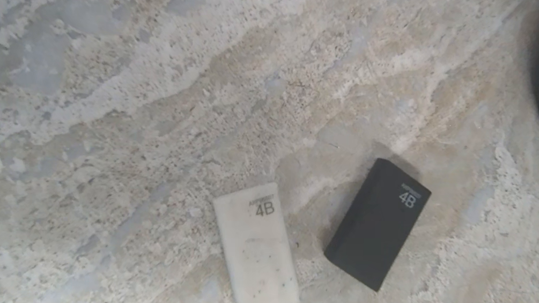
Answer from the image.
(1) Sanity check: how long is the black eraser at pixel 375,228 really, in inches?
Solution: 1.7 inches
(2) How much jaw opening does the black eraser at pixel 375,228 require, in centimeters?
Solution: 2.6 centimeters
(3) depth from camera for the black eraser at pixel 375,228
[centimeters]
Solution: 14.3 centimeters
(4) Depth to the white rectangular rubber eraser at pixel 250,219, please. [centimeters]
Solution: 13.3 centimeters
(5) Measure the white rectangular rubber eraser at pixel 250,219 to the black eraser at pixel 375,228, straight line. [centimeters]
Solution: 5.0 centimeters
